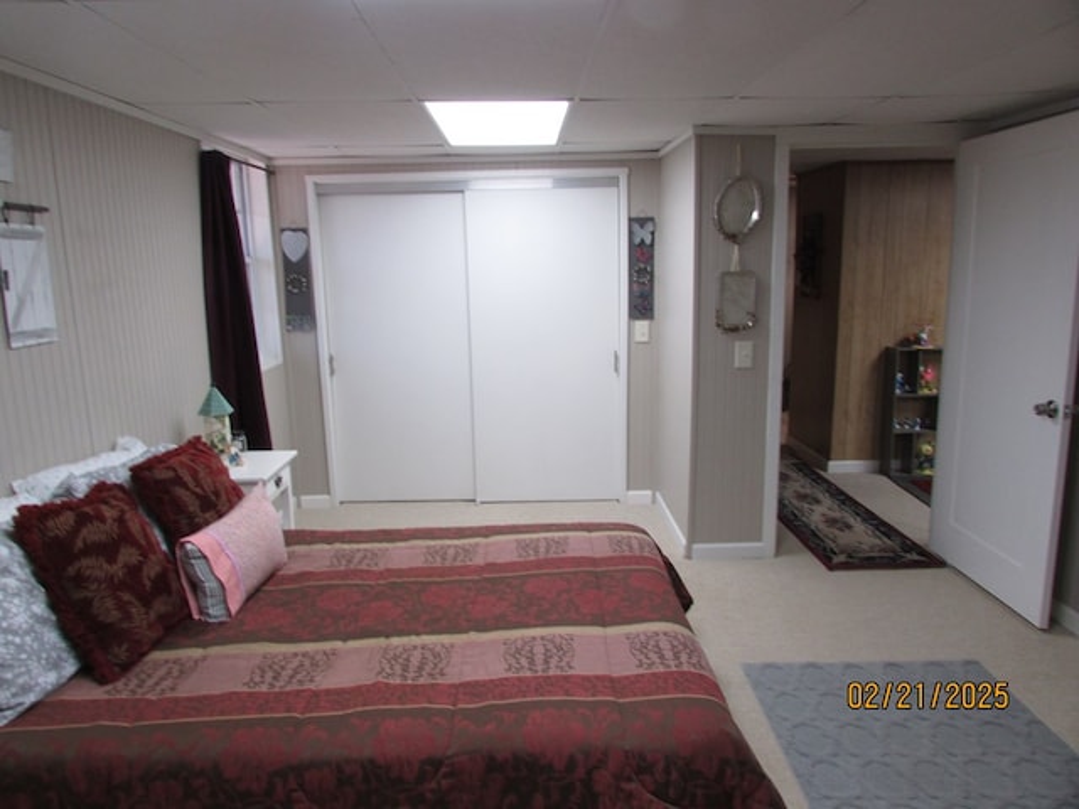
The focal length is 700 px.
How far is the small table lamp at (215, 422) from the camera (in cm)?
329.7
